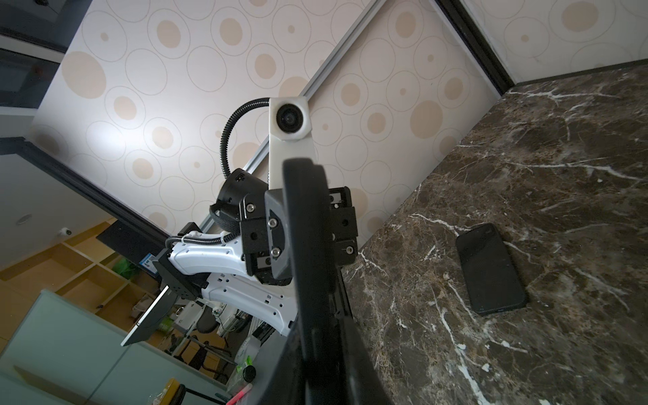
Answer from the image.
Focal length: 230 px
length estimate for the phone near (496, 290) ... 14.8 centimeters.
